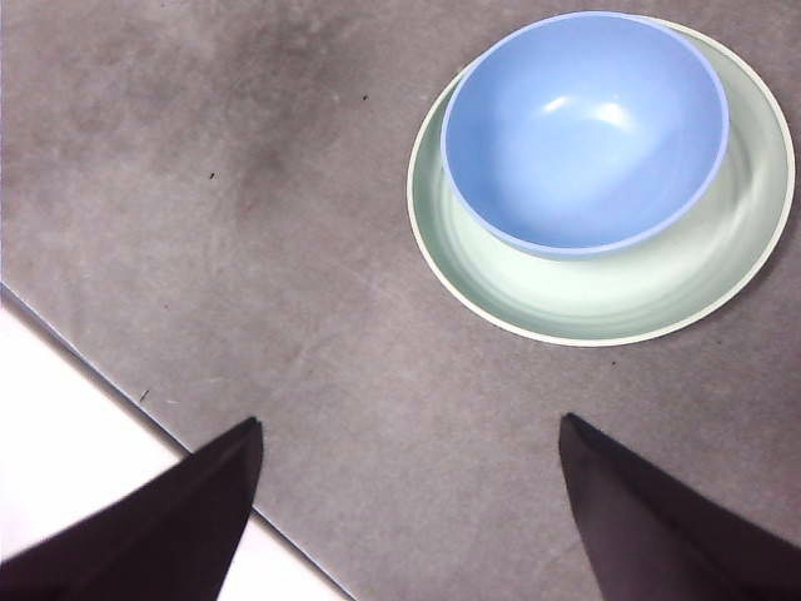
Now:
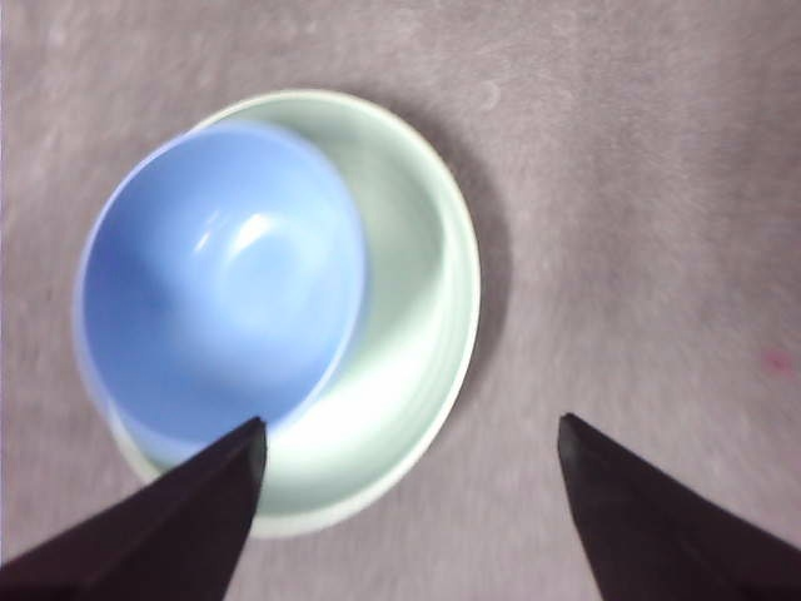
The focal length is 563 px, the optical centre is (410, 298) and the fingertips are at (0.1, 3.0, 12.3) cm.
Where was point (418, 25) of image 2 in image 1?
[787, 21]
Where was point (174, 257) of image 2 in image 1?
[516, 108]
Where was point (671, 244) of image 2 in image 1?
out of view
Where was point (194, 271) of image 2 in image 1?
[524, 125]
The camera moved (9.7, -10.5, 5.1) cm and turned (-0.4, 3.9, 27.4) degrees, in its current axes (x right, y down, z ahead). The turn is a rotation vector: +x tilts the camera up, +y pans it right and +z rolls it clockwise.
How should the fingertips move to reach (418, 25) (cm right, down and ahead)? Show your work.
Match in image 1: (787, 21)
Lens distortion: small
With the camera's turn undone = (787, 21) rotated by (0.4, -3.9, -27.4) degrees = (574, -104)
Parallax in x = 574 - 418 = 156 px
Pixels from centre = 574 - 410 = 164 px
Depth = (focal length · move right - pixels from centre · move ahead) / parallax = (563 · 9.7 - 164 · 5.1) / 156 = (5461.1 - 836.4) / 156 = 4624.7 / 156 = 29.6 cm
Right of the camera = (x - centre x) · depth / focal length = (418 - 410) · 29.6 / 563 = 0.4 cm
Down from the camera = (y - centre y) · depth / focal length = (25 - 298) · 29.6 / 563 = -14.4 cm
Offset = (right, down, depth) - fingertips = (0.4, -14.4, 29.6) - (0.1, 3.0, 12.3) = (0.3, -17.4, 17.3) cm
Between the fingers? no
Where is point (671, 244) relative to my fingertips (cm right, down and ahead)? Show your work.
Match in image 1: out of view, so can't triangulate
Depth by eye ≈ 24.1 cm
Right of the camera = (x - centre x) · depth / focal length = (671 - 410) · 24.1 / 563 = 11.2 cm
Down from the camera = (y - centre y) · depth / focal length = (244 - 298) · 24.1 / 563 = -2.3 cm
Offset = (right, down, depth) - fingertips = (11.2, -2.3, 24.1) - (0.1, 3.0, 12.3) = (11.1, -5.3, 11.8) cm
Between the fingers? no
